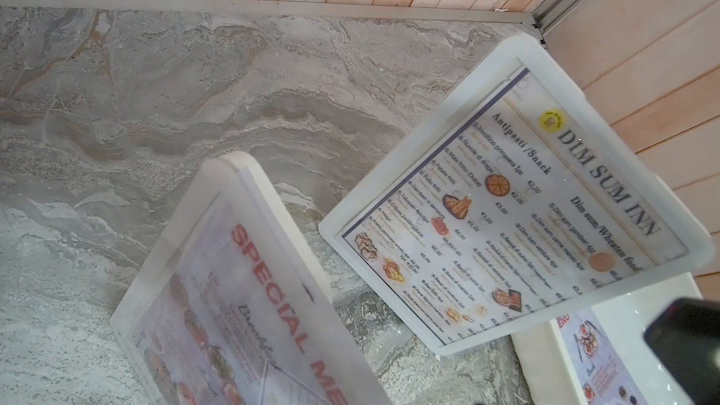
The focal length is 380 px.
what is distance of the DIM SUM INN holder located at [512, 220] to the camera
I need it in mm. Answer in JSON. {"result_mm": 257}
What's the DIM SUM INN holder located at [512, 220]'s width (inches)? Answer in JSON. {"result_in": 8.5}
